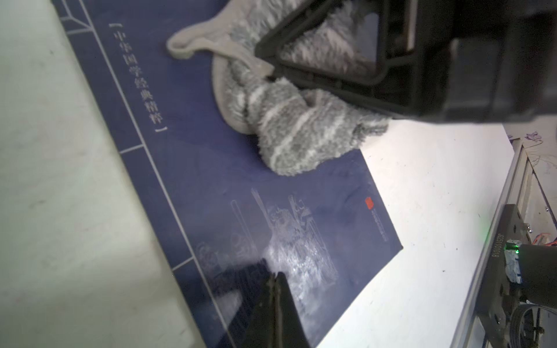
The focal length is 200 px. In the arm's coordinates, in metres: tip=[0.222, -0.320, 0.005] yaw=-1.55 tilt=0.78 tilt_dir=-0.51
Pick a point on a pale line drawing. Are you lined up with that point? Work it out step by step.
Pale line drawing: at (285, 237)
Where the gripper would land if lowered straight down: (267, 275)
Offset right in the picture ≈ 0.010 m
Offset up in the picture ≈ 0.019 m
Picture right, in the arm's axes = (cos(yaw), sin(yaw)) = (cos(-1.55), sin(-1.55)) = (0.021, -1.000)
Picture up, in the arm's axes = (-sin(yaw), cos(yaw)) = (1.000, 0.021)
Move = offset right × picture right + offset up × picture up = 0.010 × (0.021, -1.000) + 0.019 × (1.000, 0.021) = (0.019, -0.010) m
Target = tip + move = (0.222, -0.320) + (0.019, -0.010) = (0.241, -0.330) m
Distance to move = √(0.019² + (-0.010)²) = 0.021 m
Lined up (within 0.02 m)? 0.021 ≥ 0.02, so no
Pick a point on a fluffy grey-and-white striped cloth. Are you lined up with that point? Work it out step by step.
Fluffy grey-and-white striped cloth: at (295, 129)
Where the gripper would land if lowered straight down: (267, 275)
Offset right in the picture ≈ 0.001 m
Offset up in the picture ≈ 0.068 m
Picture right, in the arm's axes = (cos(yaw), sin(yaw)) = (cos(-1.55), sin(-1.55)) = (0.021, -1.000)
Picture up, in the arm's axes = (-sin(yaw), cos(yaw)) = (1.000, 0.021)
Move = offset right × picture right + offset up × picture up = 0.001 × (0.021, -1.000) + 0.068 × (1.000, 0.021) = (0.068, 0.000) m
Target = tip + move = (0.222, -0.320) + (0.068, 0.000) = (0.290, -0.320) m
Distance to move = √(0.068² + 0.000²) = 0.068 m
Lined up (within 0.02 m)? 0.068 ≥ 0.02, so no
